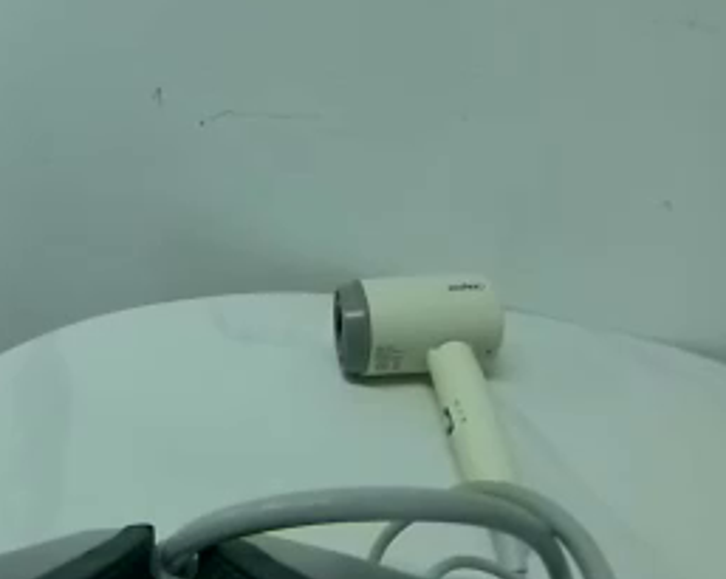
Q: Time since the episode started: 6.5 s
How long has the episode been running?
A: 6.5 s
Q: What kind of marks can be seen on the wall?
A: Small dark scuffs and a faint scratch
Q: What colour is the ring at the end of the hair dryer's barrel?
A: The ring at the end of the barrel is grey.
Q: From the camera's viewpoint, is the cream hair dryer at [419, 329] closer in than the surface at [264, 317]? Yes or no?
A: yes
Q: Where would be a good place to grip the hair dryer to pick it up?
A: Around its handle
